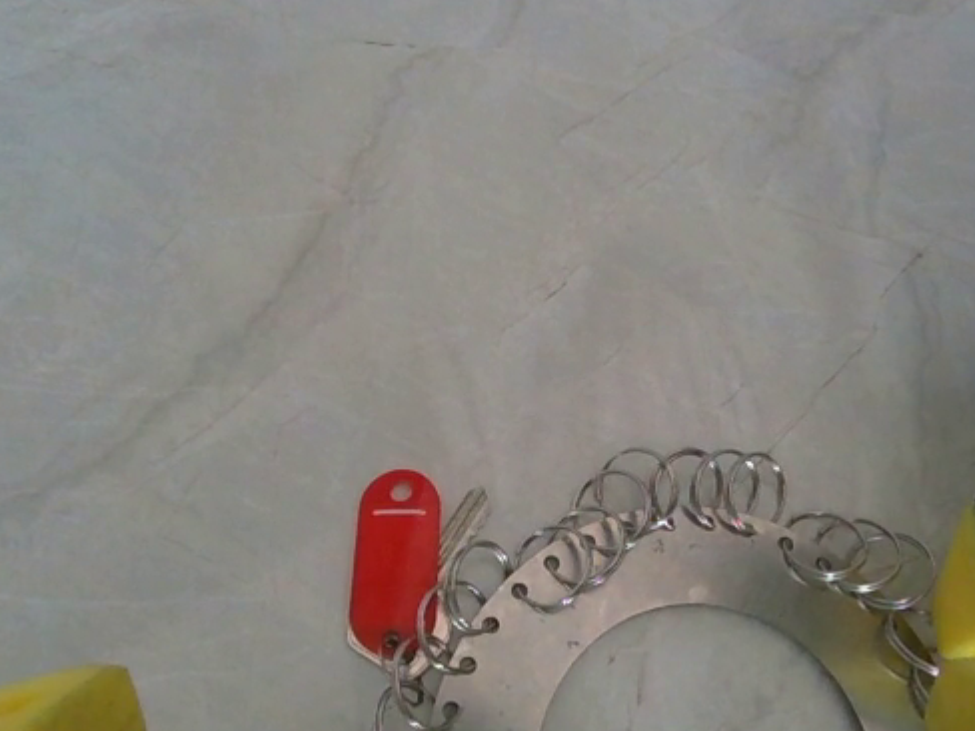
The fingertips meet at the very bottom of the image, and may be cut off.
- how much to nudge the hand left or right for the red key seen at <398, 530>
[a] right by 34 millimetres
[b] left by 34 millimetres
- [b]
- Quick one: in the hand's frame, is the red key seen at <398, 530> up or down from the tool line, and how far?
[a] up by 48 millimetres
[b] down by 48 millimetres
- [b]
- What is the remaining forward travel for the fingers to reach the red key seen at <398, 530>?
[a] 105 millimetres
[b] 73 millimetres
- [a]
